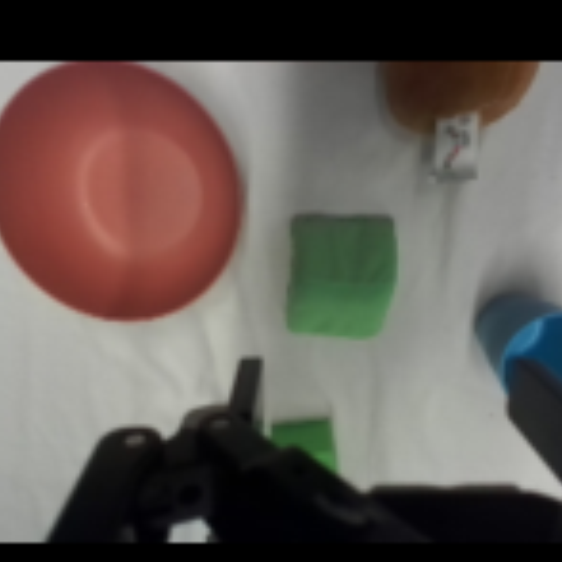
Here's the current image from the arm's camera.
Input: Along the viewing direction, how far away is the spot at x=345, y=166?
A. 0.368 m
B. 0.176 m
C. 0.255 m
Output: A
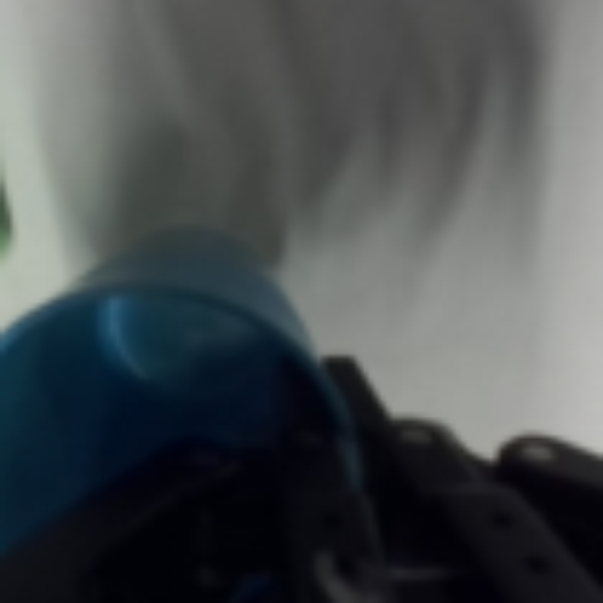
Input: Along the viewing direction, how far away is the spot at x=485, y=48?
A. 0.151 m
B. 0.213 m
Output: B
